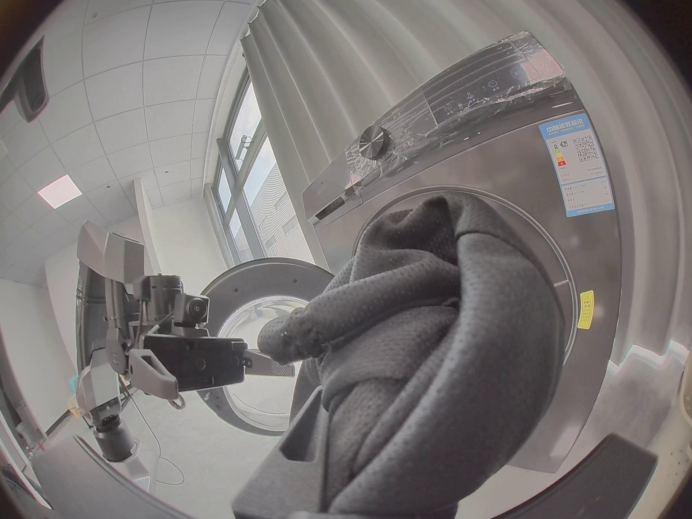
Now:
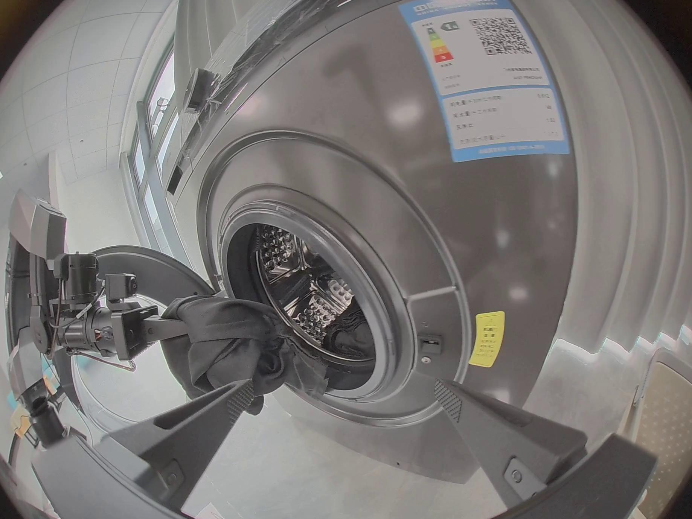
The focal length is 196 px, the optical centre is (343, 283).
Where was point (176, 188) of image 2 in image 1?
[328, 214]
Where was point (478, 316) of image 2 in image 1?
[581, 294]
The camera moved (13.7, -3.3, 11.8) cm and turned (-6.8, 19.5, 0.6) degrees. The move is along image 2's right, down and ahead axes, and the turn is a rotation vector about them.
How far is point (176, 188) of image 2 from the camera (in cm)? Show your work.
Same point in image 1: (328, 214)
Lens distortion: too large to triangulate
Depth ≈ 28.1 cm
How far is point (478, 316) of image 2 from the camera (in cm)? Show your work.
Same point in image 1: (581, 294)
Lens distortion: too large to triangulate
Depth ≈ 11.8 cm
